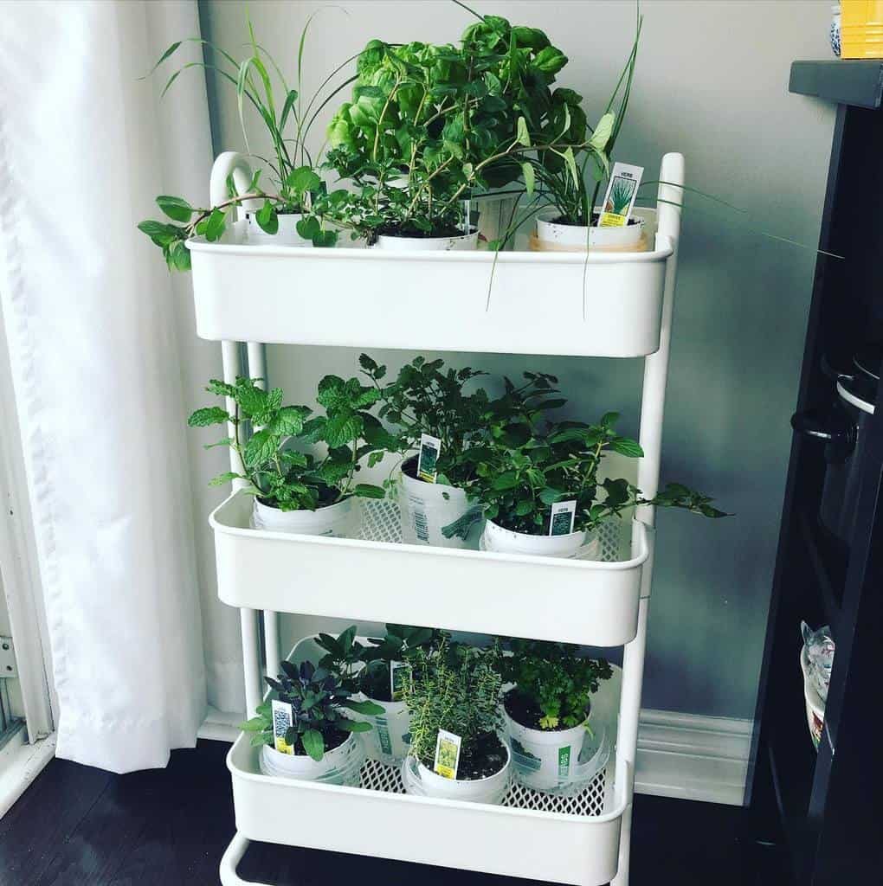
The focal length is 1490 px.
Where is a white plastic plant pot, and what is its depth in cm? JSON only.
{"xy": [540, 543], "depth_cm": 140.7}
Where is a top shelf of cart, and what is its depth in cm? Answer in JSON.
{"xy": [440, 292], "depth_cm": 132.5}
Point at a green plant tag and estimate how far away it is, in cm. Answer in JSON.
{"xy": [621, 195], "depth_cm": 137.2}
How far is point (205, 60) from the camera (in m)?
1.618
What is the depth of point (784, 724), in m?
1.619
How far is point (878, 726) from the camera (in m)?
1.233
